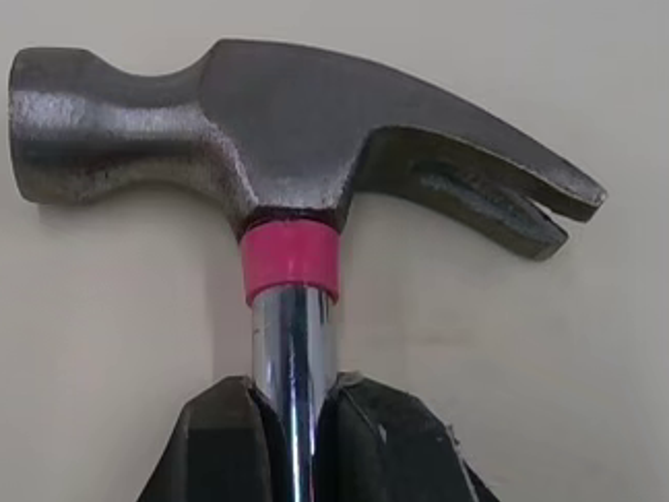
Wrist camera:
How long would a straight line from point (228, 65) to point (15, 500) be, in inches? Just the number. 2.4
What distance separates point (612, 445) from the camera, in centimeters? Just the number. 10.8
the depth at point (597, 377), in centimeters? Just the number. 11.2
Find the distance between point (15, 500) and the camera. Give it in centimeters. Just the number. 9.2
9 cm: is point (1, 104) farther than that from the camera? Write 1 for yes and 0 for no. 1
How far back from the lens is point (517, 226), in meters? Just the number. 0.114
